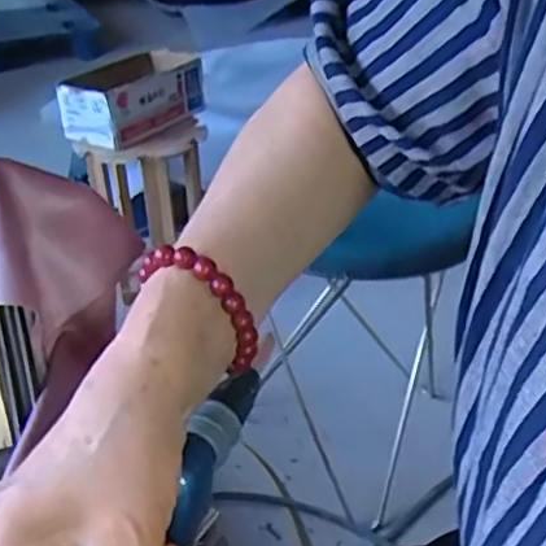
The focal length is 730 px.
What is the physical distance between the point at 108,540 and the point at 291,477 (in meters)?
0.836

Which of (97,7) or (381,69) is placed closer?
(381,69)

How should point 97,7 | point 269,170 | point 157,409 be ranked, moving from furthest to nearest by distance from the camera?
point 97,7 > point 269,170 > point 157,409

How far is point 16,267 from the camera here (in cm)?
34.1

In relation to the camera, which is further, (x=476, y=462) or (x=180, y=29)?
(x=180, y=29)

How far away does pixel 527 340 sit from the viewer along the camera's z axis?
0.688 feet

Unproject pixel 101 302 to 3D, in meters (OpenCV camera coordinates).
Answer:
(-0.096, 0.017, 0.404)

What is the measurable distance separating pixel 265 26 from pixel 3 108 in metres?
1.153

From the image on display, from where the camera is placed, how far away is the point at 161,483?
0.859 feet

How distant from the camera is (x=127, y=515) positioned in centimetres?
25.1

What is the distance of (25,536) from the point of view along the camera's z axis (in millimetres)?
253

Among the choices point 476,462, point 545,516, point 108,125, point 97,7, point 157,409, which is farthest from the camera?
point 97,7

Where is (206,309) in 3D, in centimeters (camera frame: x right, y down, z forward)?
(-2.8, 1.5, 30.4)

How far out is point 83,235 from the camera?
1.279 feet

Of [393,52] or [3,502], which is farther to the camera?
[393,52]

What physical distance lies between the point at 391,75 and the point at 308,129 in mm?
51

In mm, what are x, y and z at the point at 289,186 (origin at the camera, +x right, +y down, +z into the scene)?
(8, -41, 344)

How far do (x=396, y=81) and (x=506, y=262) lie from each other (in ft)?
0.385

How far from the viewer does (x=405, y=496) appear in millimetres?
1000

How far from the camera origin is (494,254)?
236 millimetres

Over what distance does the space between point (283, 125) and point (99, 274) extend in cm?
13.0

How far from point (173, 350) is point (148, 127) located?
1040mm

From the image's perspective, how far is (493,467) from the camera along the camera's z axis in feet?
0.725
